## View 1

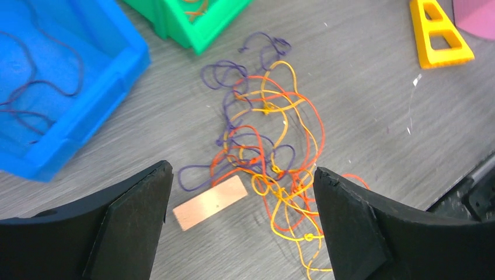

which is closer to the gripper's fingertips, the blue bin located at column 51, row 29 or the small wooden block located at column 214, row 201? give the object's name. the small wooden block
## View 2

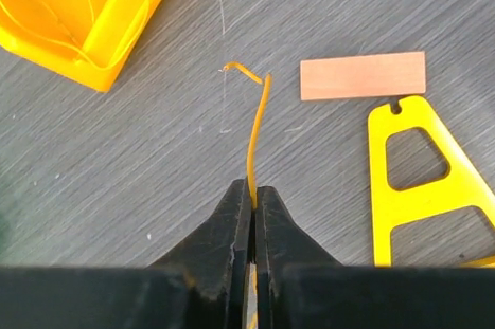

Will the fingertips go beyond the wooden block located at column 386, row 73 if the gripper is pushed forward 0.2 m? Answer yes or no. yes
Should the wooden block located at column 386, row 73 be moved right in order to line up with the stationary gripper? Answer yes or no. no
